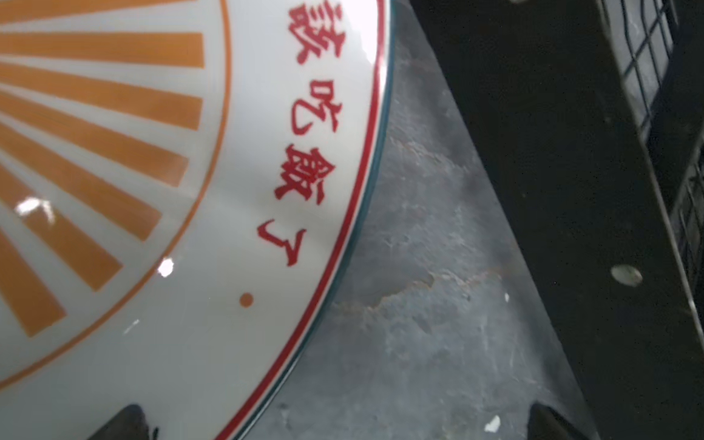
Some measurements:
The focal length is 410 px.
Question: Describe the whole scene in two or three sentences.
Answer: A glossy white plate with orange rays, red Chinese writing and a red line near its rim sits on the left. It rests on a grey, stone-like surface with brownish veins. On the right is a black frame with dark wire mesh.

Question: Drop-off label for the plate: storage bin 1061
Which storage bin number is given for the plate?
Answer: 1061

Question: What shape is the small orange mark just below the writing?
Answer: A round dot

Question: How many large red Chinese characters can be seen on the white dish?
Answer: Four

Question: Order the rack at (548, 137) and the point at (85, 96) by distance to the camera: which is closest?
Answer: the point at (85, 96)

